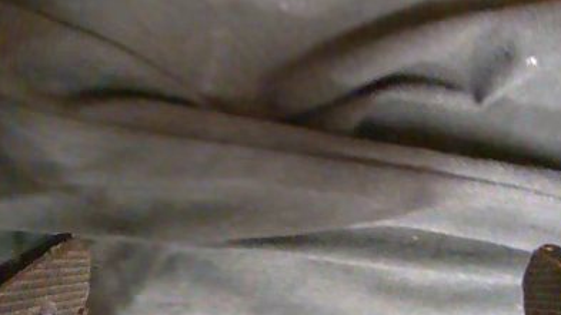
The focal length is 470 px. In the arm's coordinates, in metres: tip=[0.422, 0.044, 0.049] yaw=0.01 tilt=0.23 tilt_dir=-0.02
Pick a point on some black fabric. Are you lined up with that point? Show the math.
Black fabric: pixel (313, 131)
Where the gripper would land: (266, 129)
Offset right in the picture ≈ 0.015 m
Offset up in the picture ≈ -0.004 m
Picture right, in the arm's axes = (cos(yaw), sin(yaw)) = (cos(0.01), sin(0.01)) = (1.000, 0.010)
Picture up, in the arm's axes = (-sin(yaw), cos(yaw)) = (-0.010, 1.000)
Move = offset right × picture right + offset up × picture up = 0.015 × (1.000, 0.010) + (-0.004) × (-0.010, 1.000) = (0.015, -0.004) m
Goal = tip + move = (0.422, 0.044) + (0.015, -0.004) = (0.437, 0.040) m
Distance to move = √(0.015² + (-0.004)²) = 0.016 m
Lined up (within 0.02 m)? 0.016 < 0.02, so yes
